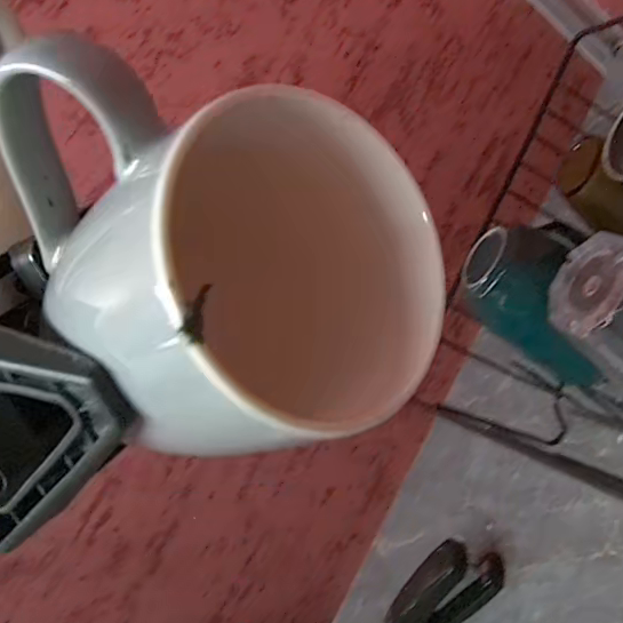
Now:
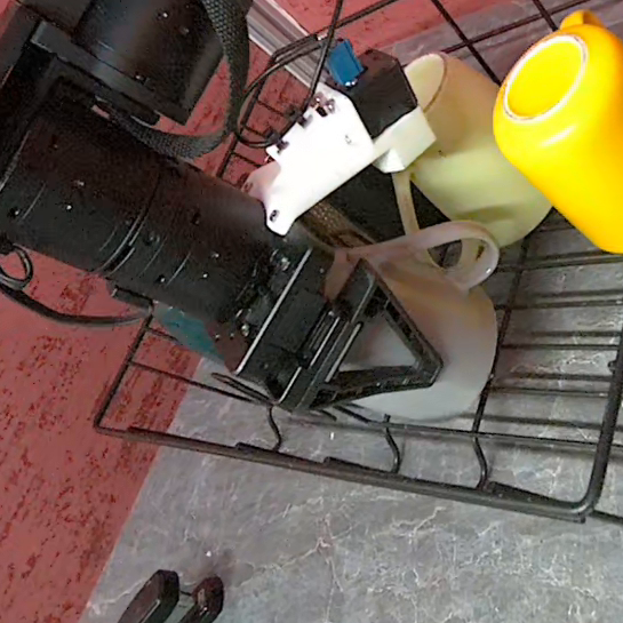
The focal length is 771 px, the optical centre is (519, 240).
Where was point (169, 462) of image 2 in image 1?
[446, 426]
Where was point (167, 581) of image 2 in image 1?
[457, 551]
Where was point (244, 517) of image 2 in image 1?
[525, 499]
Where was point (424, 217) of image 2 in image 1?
out of view
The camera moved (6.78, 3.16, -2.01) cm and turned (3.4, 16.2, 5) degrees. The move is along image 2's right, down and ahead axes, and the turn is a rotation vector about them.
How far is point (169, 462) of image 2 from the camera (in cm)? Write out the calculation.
Match in image 1: (446, 426)
Lens distortion: small, but non-square pixels can throw off triangulation
Depth by eye ≈ 69.9 cm
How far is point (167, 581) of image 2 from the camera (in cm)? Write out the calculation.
Match in image 1: (457, 551)
Lens distortion: small, but non-square pixels can throw off triangulation
Depth by eye ≈ 53.6 cm
